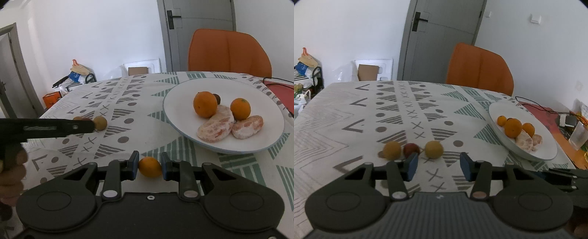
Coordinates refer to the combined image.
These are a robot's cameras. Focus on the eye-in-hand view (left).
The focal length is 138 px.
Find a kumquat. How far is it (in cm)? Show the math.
Pixel: (150, 166)
Opposite edges: (150, 156), (150, 178)
Size in the image = 178 - 156 = 22 px
Actual size: about 2.1 cm
Distance = focal length * actual size / size in the image = 138 * 2.1 / 22 = 13.2 cm
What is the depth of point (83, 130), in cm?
15.9
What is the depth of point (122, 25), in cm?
134.3
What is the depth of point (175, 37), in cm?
135.2
